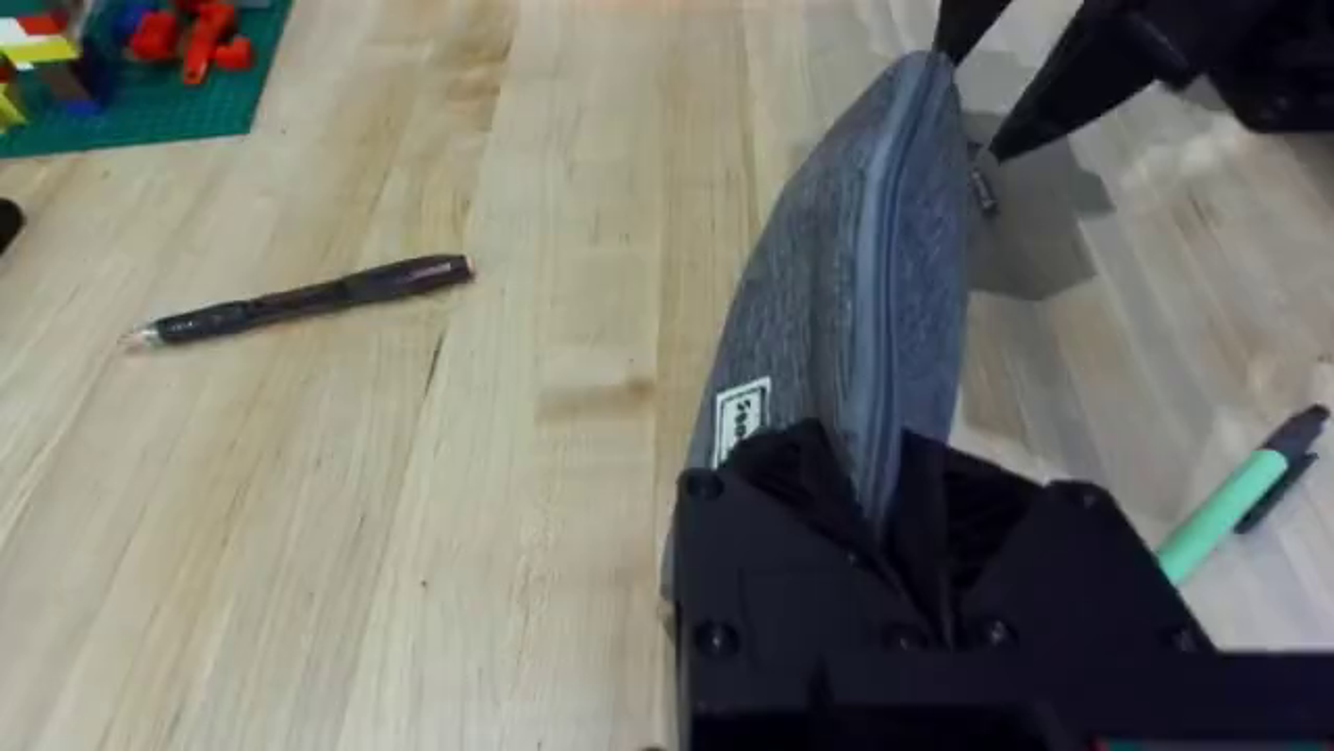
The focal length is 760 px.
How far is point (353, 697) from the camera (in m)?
0.232
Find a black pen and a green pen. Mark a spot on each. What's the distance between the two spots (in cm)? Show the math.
Black pen: pixel (401, 280), depth ≈ 32.4 cm
Green pen: pixel (1257, 482), depth ≈ 25.5 cm
Offset across the image ≈ 32.1 cm
Depth offset = 32.4 - 25.5 = 6.9 cm
Straight-line distance = √(offset across the image² + depth offset²) = √(32.1² + 6.9²) = 32.8 cm
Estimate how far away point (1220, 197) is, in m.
0.349
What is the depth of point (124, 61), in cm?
42.9
